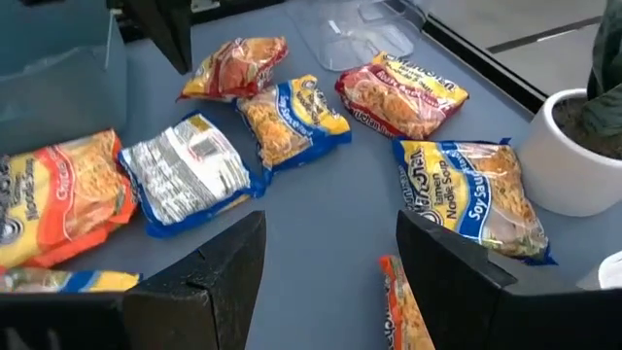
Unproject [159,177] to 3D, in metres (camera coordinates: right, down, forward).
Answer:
(-0.145, 0.004, 0.307)

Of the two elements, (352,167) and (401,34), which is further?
(401,34)

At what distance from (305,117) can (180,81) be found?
0.715 ft

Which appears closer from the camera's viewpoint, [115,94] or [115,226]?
[115,226]

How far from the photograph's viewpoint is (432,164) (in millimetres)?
301

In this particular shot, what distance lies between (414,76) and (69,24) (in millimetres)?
495

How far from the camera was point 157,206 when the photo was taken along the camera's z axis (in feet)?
0.944

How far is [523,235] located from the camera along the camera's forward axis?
0.251 meters

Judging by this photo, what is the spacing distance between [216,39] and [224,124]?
0.685ft

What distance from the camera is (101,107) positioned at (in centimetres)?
34.5

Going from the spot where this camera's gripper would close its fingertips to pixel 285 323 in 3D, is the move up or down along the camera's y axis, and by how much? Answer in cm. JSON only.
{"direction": "down", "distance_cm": 9.9}

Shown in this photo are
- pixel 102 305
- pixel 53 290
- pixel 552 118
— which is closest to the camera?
pixel 102 305

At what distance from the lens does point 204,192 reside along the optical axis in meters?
0.291

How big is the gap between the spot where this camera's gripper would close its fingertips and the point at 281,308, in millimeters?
174

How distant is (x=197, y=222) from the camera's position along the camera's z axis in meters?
0.293

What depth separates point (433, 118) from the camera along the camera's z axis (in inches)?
13.38

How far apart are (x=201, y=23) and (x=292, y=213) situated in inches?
16.66

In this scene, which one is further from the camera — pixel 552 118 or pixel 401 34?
pixel 401 34

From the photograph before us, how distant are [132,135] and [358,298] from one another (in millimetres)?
322

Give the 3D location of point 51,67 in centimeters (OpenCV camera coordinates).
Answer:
(-23.1, -9.4, 28.0)

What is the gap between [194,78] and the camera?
38.5cm

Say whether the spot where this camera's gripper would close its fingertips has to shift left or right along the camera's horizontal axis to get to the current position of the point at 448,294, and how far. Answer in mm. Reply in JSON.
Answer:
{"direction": "right", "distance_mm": 23}

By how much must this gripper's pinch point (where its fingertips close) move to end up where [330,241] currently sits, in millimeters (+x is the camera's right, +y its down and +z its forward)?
(9, 44, 178)

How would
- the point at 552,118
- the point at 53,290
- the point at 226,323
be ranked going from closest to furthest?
the point at 226,323 → the point at 53,290 → the point at 552,118

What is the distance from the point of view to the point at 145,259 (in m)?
0.284

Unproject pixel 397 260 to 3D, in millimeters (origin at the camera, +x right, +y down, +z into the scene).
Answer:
(69, 69, 249)

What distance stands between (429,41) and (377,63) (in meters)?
0.150
